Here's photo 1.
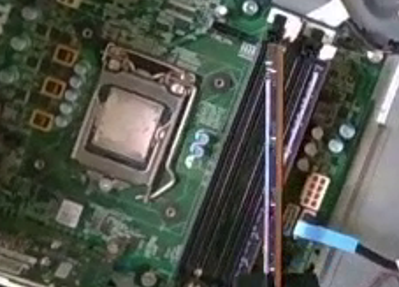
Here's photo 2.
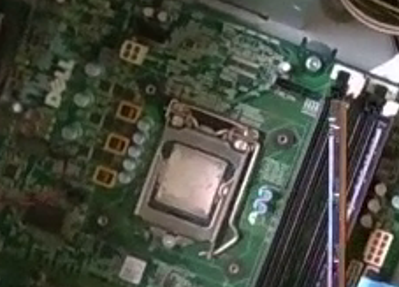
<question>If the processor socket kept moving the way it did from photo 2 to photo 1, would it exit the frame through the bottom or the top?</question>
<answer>the top</answer>
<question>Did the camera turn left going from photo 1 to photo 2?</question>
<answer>yes</answer>
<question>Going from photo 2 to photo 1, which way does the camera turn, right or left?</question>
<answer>right</answer>
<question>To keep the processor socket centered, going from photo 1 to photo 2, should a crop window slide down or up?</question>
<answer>down</answer>
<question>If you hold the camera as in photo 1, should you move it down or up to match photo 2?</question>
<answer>up</answer>
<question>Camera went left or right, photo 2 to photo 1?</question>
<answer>right</answer>
